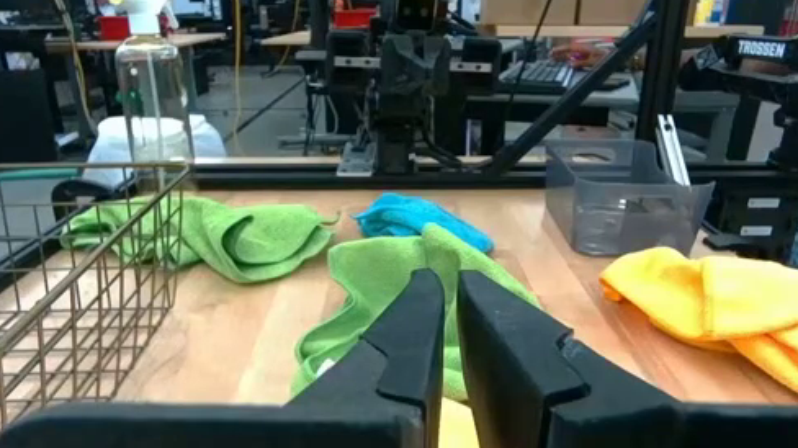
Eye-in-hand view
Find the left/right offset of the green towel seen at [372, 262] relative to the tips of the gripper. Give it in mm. Around 33 mm to the left.
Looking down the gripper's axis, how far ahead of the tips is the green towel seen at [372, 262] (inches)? The green towel seen at [372, 262] is 11.0 in ahead.
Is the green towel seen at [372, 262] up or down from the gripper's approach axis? In the gripper's own frame, pointing straight at the green towel seen at [372, 262] requires the gripper to move down.
